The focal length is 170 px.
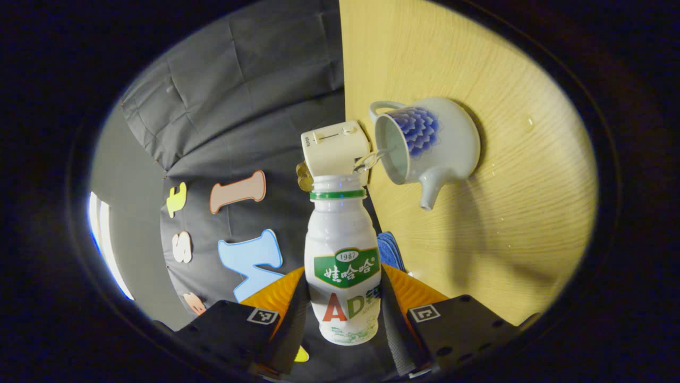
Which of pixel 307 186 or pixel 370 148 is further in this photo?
pixel 307 186

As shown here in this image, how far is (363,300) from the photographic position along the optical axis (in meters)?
0.107

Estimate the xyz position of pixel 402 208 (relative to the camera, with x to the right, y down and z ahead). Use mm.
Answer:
(134, 36, 348)

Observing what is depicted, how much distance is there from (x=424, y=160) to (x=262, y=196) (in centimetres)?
67.3

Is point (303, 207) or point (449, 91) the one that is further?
point (303, 207)

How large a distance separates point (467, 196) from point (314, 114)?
75.2 cm

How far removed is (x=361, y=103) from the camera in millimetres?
355

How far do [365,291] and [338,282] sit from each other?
26mm

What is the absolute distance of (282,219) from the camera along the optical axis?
621 mm

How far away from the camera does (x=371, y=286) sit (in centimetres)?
10.9

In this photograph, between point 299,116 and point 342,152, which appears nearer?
point 342,152

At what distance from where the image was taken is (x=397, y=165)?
138 millimetres

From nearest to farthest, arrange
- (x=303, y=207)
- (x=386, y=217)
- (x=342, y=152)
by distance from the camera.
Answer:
(x=342, y=152) < (x=386, y=217) < (x=303, y=207)

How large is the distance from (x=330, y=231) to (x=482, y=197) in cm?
14.1

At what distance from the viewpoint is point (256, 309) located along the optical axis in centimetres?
6.6

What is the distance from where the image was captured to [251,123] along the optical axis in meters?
0.703

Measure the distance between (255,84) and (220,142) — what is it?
1.380ft

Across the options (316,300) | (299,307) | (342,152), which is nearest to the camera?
(299,307)

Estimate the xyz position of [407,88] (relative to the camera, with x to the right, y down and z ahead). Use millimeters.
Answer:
(85, -151, 163)

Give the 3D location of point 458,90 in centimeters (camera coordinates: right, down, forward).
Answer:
(10.2, -10.2, 9.3)

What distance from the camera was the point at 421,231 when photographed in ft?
0.901

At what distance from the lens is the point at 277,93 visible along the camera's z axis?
0.596 metres

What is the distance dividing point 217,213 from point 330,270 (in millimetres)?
794
